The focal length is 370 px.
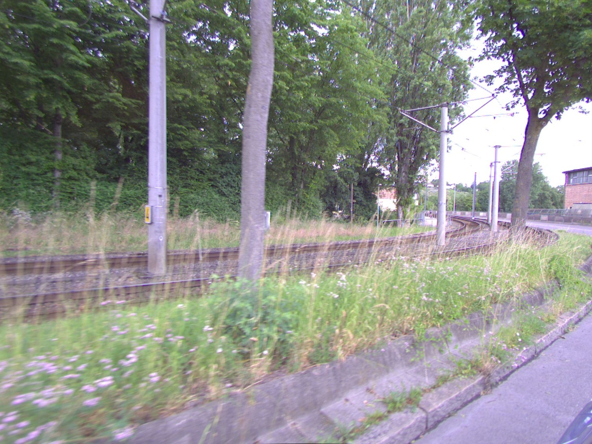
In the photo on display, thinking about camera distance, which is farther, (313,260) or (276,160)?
(276,160)

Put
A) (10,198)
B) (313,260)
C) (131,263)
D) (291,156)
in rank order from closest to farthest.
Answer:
(131,263) → (313,260) → (10,198) → (291,156)

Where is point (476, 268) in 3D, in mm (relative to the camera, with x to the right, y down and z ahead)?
(2614, 639, 5232)

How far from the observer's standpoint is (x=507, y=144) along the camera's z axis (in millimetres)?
27734

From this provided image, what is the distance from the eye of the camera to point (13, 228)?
12.8 m

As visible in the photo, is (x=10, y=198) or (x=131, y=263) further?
(x=10, y=198)

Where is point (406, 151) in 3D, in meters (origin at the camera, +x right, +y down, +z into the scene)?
(9.99, -6.09, 32.83)

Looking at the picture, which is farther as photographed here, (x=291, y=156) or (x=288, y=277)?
(x=291, y=156)

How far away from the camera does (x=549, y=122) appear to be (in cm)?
843

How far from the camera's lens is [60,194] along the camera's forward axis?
14.6 meters

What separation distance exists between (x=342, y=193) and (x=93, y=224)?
22.4 metres

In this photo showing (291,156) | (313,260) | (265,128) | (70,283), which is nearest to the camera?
(265,128)

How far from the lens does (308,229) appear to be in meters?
19.2

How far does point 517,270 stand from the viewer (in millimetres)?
5440

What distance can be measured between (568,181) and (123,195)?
7549 cm

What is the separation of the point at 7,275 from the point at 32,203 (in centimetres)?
811

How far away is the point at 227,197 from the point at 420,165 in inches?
804

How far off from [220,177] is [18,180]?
10682 millimetres

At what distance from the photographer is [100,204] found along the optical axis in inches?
605

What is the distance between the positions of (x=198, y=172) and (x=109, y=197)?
5401 millimetres

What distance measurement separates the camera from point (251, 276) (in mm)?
8633

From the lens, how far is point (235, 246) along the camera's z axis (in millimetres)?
14293

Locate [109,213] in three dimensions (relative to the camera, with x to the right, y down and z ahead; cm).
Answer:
(-779, -34, 1563)
